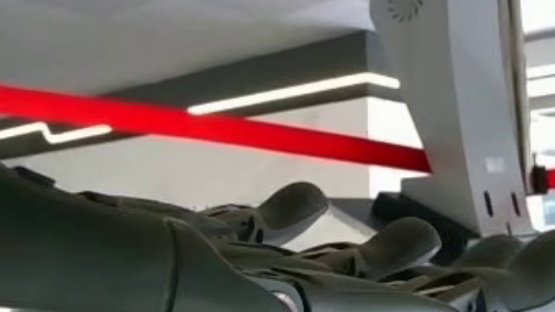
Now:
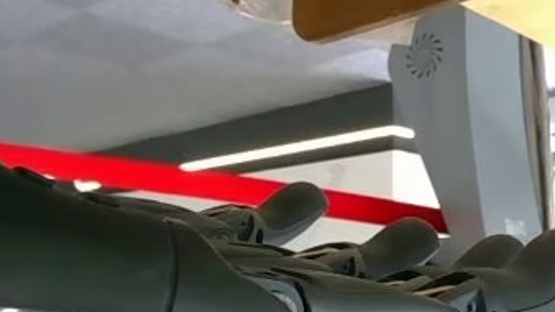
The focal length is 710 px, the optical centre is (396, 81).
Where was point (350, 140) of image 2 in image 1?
[324, 88]
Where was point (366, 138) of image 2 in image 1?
[341, 86]
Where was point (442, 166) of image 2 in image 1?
[424, 108]
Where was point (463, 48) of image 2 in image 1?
out of view
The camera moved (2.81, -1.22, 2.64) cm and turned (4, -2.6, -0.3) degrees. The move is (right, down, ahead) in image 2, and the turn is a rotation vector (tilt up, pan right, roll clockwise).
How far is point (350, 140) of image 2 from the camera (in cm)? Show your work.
Same point in image 1: (324, 88)
Lens distortion: small
Corrected for the turn = (324, 88) rotated by (-4, 2.6, 0.3) degrees = (356, 137)
Disparity in x = 356 - 350 = 6 px, too small to triangulate
Depth: about 340.1 cm
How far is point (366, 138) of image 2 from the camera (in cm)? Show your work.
Same point in image 1: (341, 86)
Lens distortion: small
Corrected for the turn = (341, 86) rotated by (-4, 2.6, 0.3) degrees = (373, 135)
Disparity in x = 373 - 366 = 7 px, too small to triangulate
Depth: about 333.6 cm
